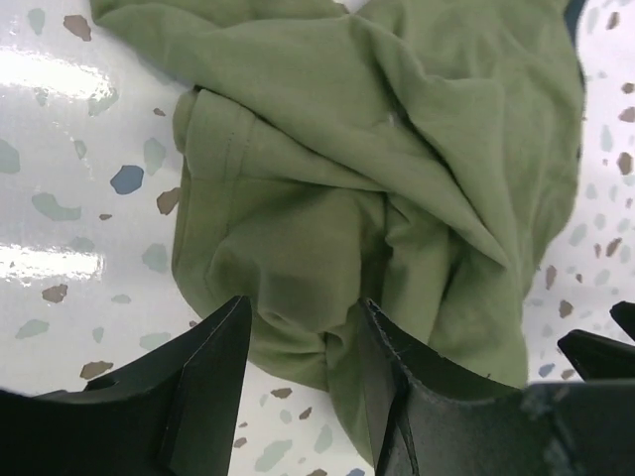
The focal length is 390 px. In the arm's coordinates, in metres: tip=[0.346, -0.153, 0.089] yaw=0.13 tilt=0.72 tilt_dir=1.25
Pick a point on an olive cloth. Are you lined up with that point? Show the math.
Olive cloth: at (380, 154)
Where the gripper would land, going straight down: (282, 283)
Error right in the image ≈ 0.034 m
Error up in the image ≈ 0.057 m
Image right, in the arm's axes = (cos(yaw), sin(yaw)) = (cos(0.13), sin(0.13)) = (0.992, 0.130)
Image up, in the arm's axes = (-sin(yaw), cos(yaw)) = (-0.130, 0.992)
Move = error right × image right + error up × image up = 0.034 × (0.992, 0.130) + 0.057 × (-0.130, 0.992) = (0.026, 0.061) m
New position = tip + move = (0.346, -0.153) + (0.026, 0.061) = (0.372, -0.092) m
Length of the move = √(0.026² + 0.061²) = 0.066 m
Lined up (within 0.02 m)? 0.066 ≥ 0.02, so no
